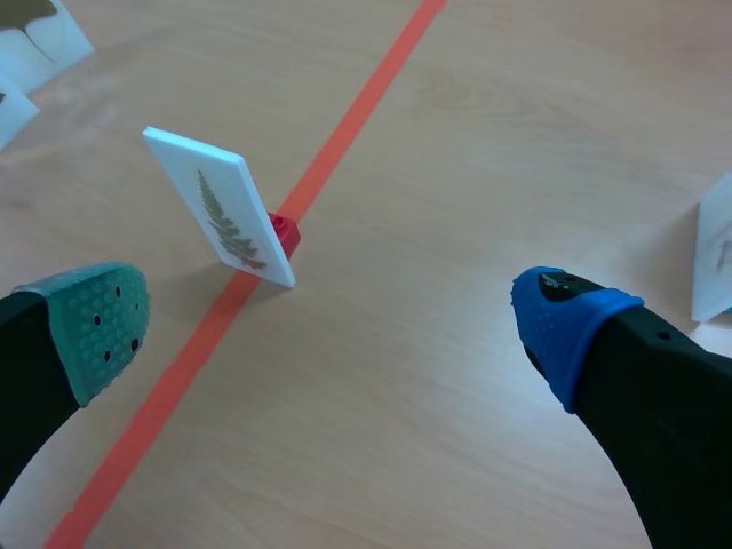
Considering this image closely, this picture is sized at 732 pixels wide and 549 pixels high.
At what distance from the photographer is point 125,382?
0.933ft

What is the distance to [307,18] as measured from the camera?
0.453 metres

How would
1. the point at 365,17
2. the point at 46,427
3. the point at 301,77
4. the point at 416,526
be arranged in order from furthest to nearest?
the point at 365,17
the point at 301,77
the point at 416,526
the point at 46,427

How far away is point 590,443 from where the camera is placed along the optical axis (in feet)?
0.771

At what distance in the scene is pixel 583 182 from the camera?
0.315 metres

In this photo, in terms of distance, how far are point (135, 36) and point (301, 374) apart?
0.430 meters

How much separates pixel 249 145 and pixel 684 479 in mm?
368

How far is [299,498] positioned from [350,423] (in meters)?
0.047

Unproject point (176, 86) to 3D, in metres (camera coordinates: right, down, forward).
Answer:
(-0.188, -0.178, 0.424)

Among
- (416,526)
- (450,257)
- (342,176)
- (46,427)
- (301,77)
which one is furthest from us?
(301,77)

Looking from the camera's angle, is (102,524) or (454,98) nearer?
(102,524)

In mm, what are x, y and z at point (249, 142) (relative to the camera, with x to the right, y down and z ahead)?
(-104, -109, 376)

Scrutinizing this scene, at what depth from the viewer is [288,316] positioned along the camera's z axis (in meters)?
0.293

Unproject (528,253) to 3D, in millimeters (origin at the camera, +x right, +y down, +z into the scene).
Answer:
(103, -12, 294)

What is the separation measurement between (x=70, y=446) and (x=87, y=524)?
1.89 inches

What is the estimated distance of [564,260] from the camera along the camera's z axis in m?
0.288

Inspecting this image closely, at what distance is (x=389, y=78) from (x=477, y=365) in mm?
265

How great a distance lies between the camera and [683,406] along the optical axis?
65 millimetres

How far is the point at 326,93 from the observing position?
15.53 inches

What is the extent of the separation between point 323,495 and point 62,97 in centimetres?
45.0

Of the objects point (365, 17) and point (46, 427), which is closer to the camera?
point (46, 427)

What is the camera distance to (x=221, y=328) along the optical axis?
0.295 metres

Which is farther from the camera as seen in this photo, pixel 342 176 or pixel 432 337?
pixel 342 176
